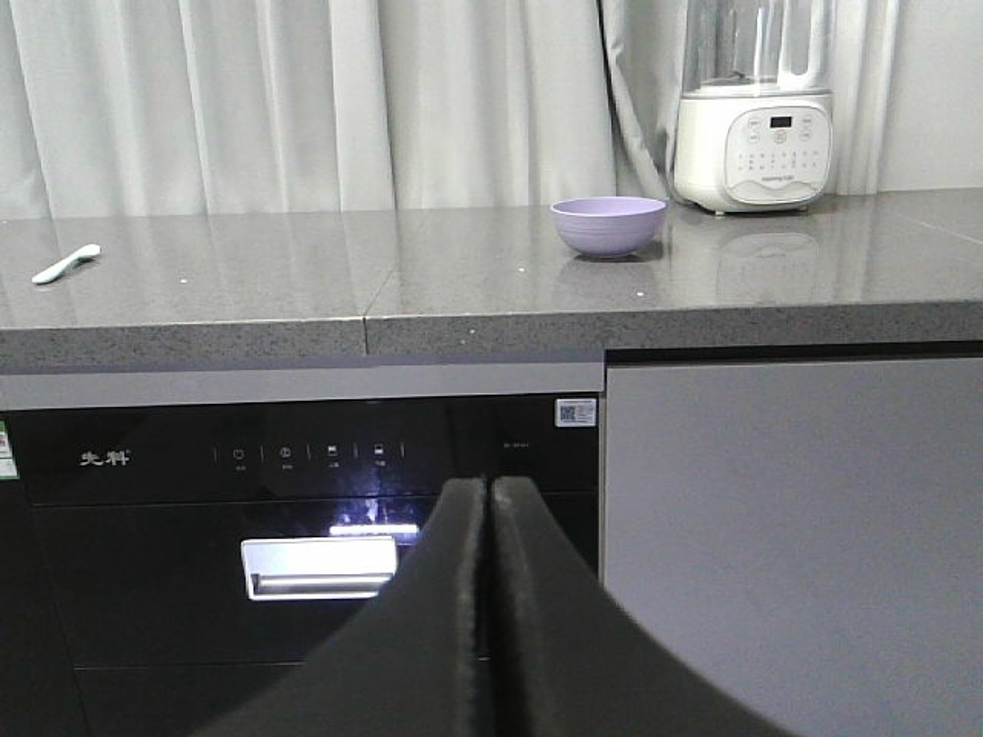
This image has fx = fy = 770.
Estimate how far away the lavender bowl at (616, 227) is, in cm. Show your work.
Physical size ≈ 11.9 cm
Edges: (556, 227), (661, 227)
Size in pixels = 661 - 556 = 105 px
Distance = focal length × physical size / size in pixels = 770 × 11.9 / 105 = 87.3 cm
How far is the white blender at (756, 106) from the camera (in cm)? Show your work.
Physical size ≈ 20.6 cm
Edges: (681, 106), (830, 106)
Size in pixels = 830 - 681 = 149 px
Distance = focal length × physical size / size in pixels = 770 × 20.6 / 149 = 106.5 cm
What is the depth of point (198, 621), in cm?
85.9
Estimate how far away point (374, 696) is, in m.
0.06
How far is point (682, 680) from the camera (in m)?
0.07
